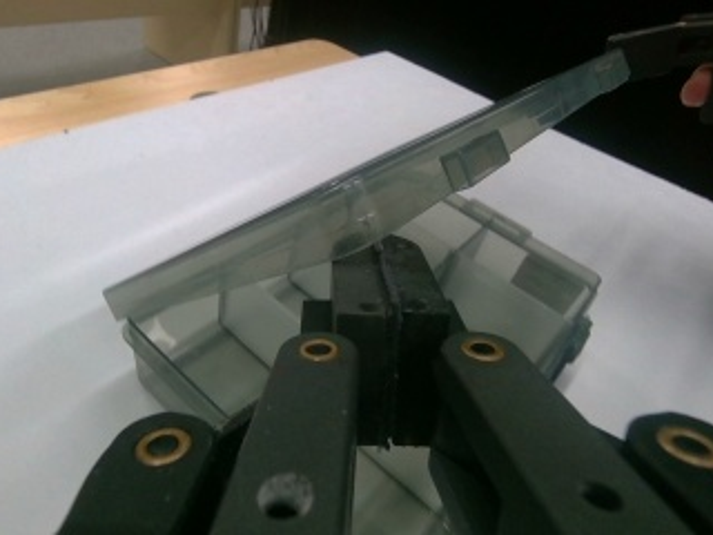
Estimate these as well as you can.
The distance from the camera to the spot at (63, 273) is 23.0 cm.
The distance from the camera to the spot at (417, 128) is 44.6 cm.
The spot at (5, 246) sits 23.3 cm from the camera.
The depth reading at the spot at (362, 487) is 18.8 cm.
